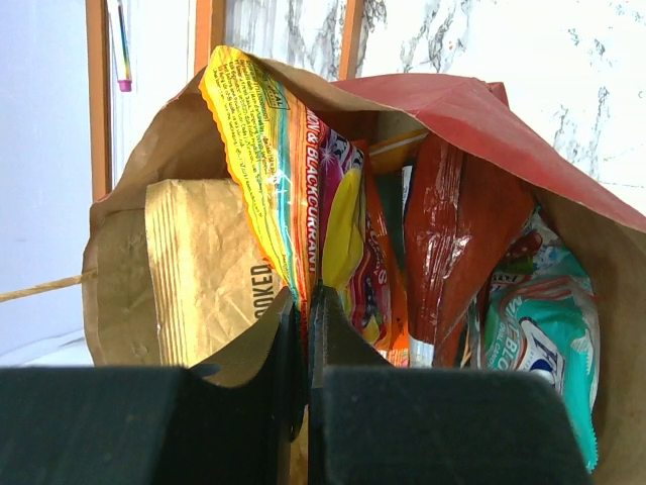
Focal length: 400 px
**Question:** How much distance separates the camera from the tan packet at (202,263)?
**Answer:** Around 21.9 cm.

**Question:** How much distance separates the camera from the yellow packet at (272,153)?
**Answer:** Around 12.4 cm.

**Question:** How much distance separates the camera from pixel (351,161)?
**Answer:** Around 14.8 cm.

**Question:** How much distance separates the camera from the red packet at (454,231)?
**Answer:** Around 15.4 cm.

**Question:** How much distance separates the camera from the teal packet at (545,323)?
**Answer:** Around 20.5 cm.

